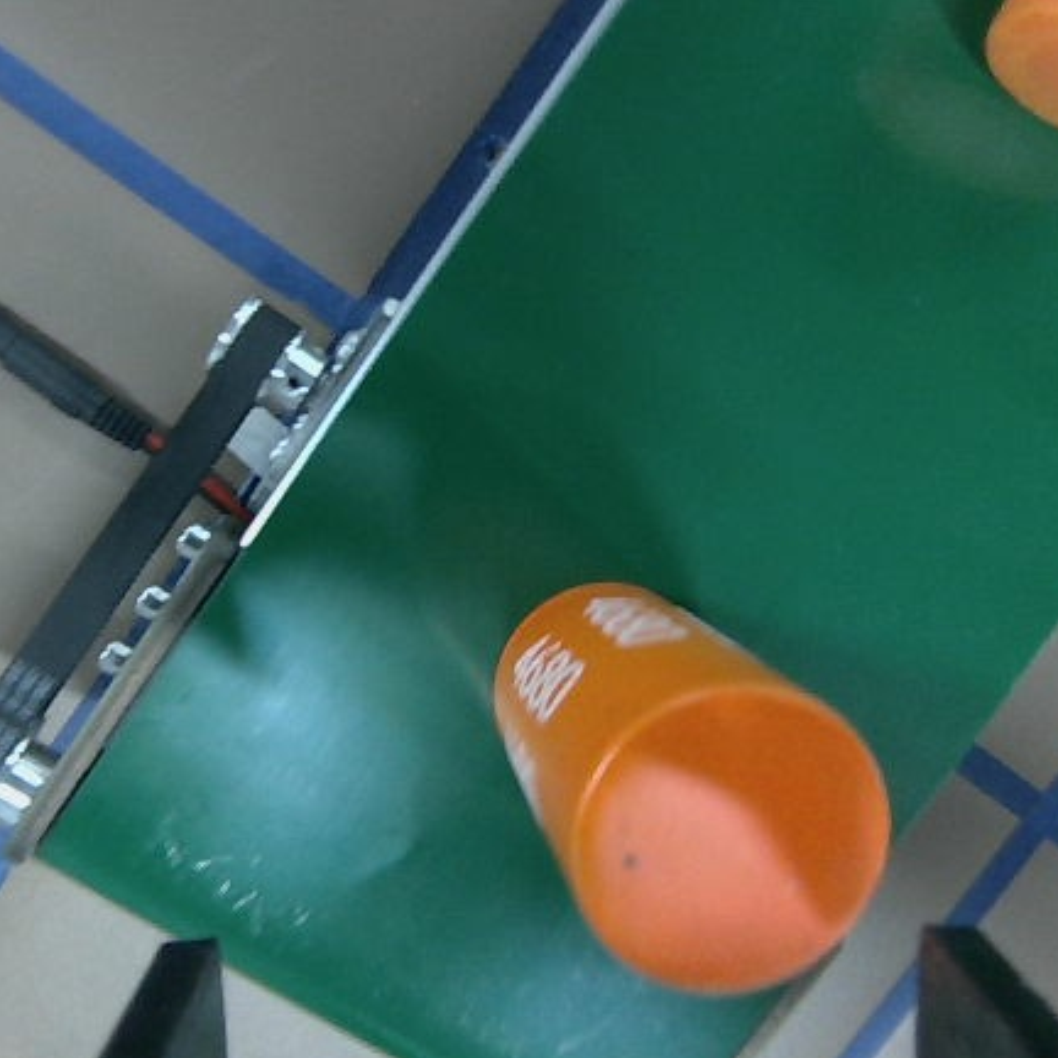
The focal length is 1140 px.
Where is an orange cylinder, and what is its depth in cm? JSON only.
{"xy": [713, 809], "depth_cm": 16.6}
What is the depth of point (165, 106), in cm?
26.9
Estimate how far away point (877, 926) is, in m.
0.329
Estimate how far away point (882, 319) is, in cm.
22.5
